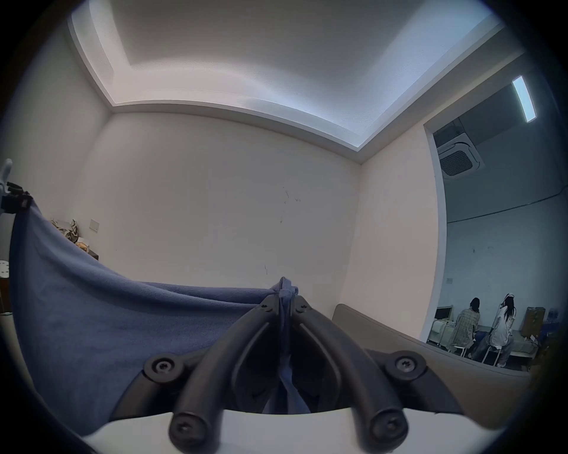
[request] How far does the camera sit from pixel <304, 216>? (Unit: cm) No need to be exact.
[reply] 137cm
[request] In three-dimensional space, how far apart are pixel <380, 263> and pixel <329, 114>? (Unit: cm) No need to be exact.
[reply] 147cm
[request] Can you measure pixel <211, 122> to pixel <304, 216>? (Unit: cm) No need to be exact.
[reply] 127cm
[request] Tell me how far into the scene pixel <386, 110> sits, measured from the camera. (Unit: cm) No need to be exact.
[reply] 102cm
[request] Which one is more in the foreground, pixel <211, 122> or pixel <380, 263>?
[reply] Pixel <380, 263>
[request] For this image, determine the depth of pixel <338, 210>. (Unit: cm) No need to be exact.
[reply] 145cm
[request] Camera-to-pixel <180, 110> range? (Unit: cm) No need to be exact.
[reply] 122cm
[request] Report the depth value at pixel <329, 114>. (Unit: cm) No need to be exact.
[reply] 143cm
